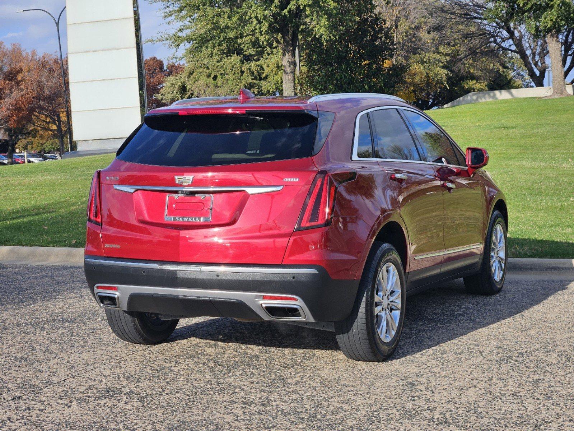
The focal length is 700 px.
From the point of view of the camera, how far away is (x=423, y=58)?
56750 millimetres

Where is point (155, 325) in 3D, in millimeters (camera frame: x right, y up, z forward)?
(-1004, -838, 5363)

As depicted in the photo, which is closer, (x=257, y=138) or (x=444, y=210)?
(x=257, y=138)

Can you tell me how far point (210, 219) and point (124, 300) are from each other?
84 cm

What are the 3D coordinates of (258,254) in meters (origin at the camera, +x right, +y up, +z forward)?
(-0.17, -0.23, 4.20)

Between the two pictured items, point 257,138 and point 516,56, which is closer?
point 257,138

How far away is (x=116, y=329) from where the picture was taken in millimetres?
5234

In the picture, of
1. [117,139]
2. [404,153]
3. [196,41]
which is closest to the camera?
[404,153]

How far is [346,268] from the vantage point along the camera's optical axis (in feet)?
14.2

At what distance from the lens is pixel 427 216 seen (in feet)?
18.1

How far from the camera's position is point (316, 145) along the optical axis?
4434 mm

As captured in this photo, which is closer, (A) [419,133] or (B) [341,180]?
(B) [341,180]

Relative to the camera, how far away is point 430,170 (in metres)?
5.79

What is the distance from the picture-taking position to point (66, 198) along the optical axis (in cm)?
1689

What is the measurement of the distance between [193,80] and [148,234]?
5267 centimetres

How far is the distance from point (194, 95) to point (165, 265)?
179ft

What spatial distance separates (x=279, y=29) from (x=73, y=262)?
22.6 m

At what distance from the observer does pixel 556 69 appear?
45.0 metres

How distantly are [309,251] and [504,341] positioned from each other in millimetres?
2075

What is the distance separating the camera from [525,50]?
58688 millimetres

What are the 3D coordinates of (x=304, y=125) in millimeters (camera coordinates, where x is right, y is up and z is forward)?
(112, 586, 4555)

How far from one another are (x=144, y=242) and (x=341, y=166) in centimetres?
134

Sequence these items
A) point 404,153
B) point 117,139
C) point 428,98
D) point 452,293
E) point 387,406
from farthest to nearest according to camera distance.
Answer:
point 428,98 > point 117,139 > point 452,293 > point 404,153 > point 387,406
